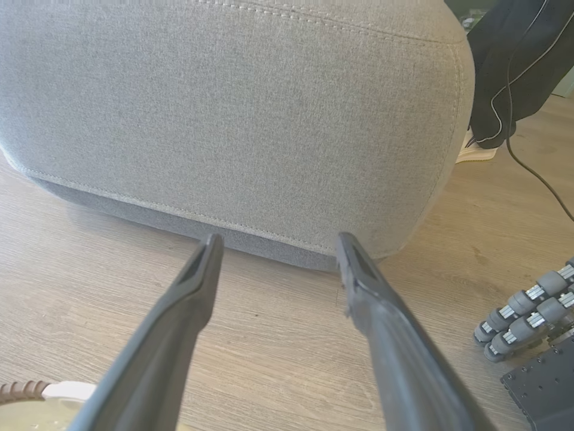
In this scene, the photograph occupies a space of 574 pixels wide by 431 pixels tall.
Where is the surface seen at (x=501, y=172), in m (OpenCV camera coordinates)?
(0.565, -0.114, 0.755)

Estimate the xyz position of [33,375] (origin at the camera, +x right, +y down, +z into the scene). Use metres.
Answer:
(-0.274, 0.173, 0.307)

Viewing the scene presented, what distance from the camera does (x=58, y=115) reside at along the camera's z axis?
11.42 inches

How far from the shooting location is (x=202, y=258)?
93mm

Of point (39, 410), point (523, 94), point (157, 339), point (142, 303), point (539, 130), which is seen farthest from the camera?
point (539, 130)

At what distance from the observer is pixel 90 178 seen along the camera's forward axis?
1.133 feet

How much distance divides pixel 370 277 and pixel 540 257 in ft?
2.13

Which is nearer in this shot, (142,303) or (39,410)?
(39,410)

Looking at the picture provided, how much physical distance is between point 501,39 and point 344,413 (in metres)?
0.77

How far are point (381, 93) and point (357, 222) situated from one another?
0.417 feet

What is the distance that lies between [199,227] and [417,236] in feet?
1.29

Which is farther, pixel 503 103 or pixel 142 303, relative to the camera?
pixel 503 103

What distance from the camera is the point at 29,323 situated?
34.3 cm

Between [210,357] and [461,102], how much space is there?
1.213 ft

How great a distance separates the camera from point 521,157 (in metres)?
0.83

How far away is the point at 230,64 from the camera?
229mm

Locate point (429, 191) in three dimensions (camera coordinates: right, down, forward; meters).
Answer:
(0.138, -0.024, 0.283)

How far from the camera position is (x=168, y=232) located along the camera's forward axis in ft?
1.56

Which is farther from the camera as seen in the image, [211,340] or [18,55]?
[211,340]

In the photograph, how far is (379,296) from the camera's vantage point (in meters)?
0.08

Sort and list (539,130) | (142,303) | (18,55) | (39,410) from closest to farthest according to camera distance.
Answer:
(39,410), (18,55), (142,303), (539,130)

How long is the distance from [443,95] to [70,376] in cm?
45.9

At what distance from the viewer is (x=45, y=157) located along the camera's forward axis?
0.34 metres
